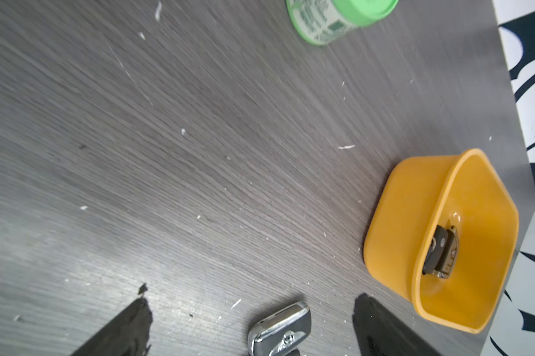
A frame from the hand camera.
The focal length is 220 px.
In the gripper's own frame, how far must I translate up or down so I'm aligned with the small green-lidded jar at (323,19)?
Up 11.9 centimetres
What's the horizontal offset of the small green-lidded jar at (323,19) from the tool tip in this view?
Right 5.3 centimetres
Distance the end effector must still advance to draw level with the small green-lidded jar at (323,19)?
12.7 centimetres
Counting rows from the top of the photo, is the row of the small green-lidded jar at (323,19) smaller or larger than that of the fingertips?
Smaller
